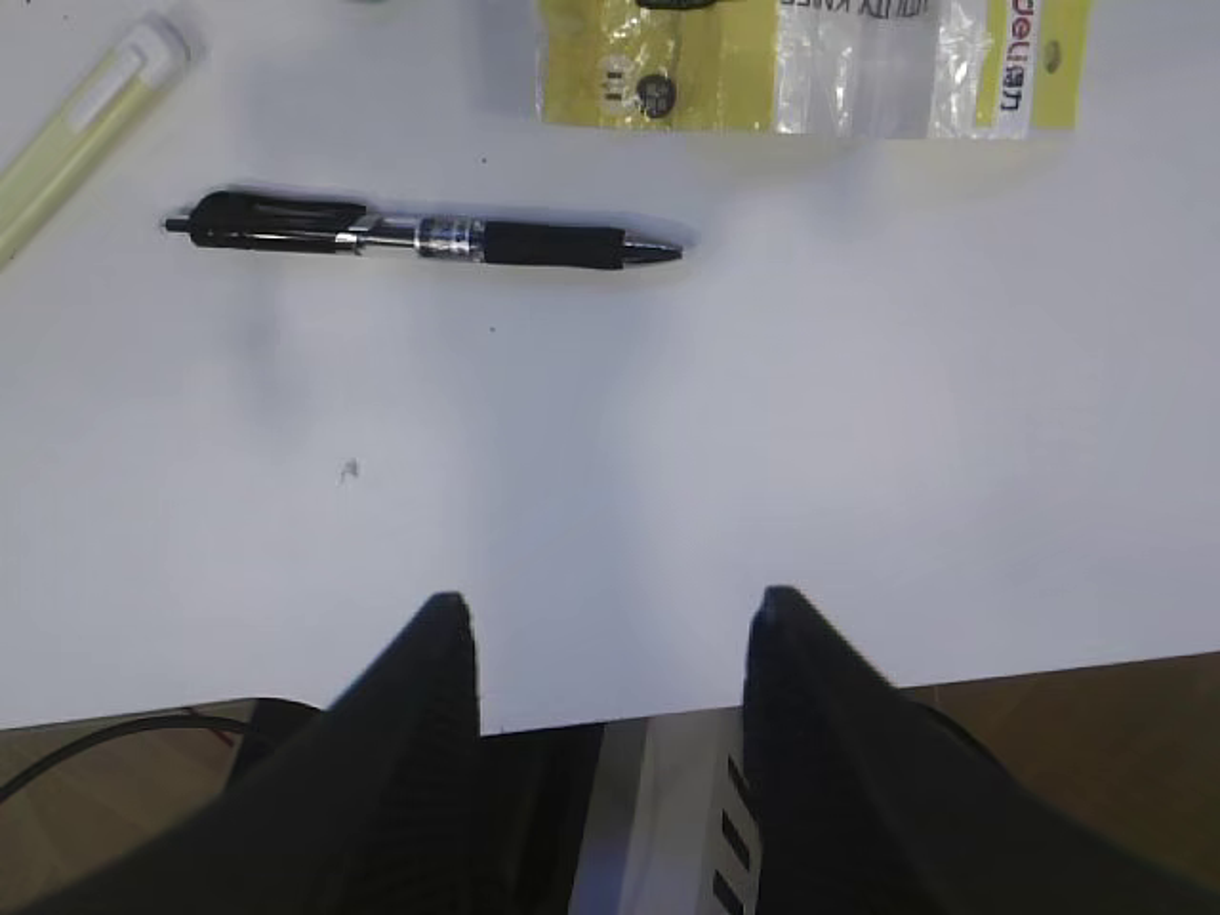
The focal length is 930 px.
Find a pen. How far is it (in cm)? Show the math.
Location: (243, 220)
Edge pixels: (174, 215), (680, 250)
Size in pixels = √((680 - 174)² + (250 - 215)²) = 507 px
Real size ≈ 14.7 cm
Depth = focal length × real size / size in pixels = 930 × 14.7 / 507 = 27.0 cm
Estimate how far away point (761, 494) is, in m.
0.274
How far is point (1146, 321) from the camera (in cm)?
24.7
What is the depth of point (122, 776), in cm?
133.1
